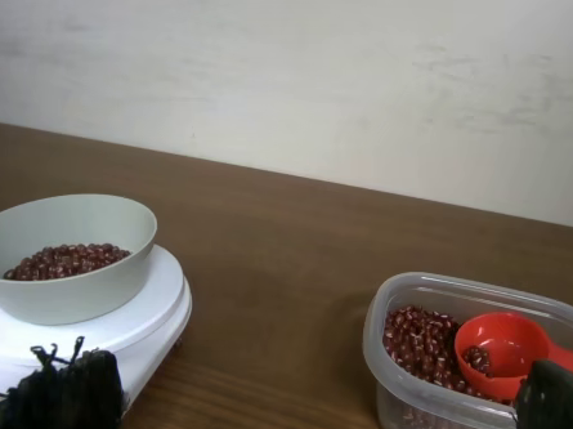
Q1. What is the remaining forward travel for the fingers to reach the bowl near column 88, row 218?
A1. 24.4 cm along the approach axis.

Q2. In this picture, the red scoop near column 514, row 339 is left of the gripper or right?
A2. That's right.

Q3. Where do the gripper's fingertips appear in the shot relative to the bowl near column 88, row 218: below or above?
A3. In the shot, the gripper's fingertips are below the bowl near column 88, row 218.

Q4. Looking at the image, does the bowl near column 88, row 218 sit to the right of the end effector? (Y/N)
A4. N

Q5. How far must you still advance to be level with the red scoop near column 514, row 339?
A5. 16.3 cm ahead.

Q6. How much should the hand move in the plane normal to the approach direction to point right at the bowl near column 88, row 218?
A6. Move the gripper 20.0 cm left and 6.9 cm down.

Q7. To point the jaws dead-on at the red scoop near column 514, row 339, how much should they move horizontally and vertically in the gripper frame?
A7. Shift 13.2 cm right and 12.6 cm down.

